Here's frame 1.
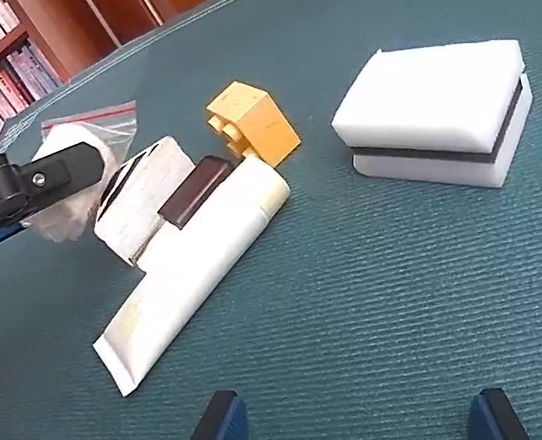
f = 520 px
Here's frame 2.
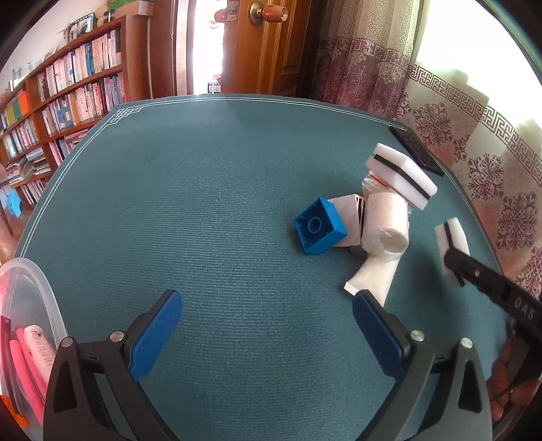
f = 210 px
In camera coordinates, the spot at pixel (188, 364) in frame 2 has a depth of 107 millimeters.
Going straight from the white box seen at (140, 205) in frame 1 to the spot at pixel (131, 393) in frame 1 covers 89 millimeters.
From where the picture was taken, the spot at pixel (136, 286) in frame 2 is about 131 millimeters away.
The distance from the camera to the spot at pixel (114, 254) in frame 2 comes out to 143 millimeters.
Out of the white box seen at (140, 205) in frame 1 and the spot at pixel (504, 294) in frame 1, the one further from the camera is the white box seen at (140, 205) in frame 1.
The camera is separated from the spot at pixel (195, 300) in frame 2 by 134 millimeters.
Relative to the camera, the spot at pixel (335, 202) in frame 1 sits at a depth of 197 millimeters.
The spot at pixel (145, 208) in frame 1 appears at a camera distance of 240 millimeters.
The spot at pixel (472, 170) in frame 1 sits 160 millimeters from the camera.
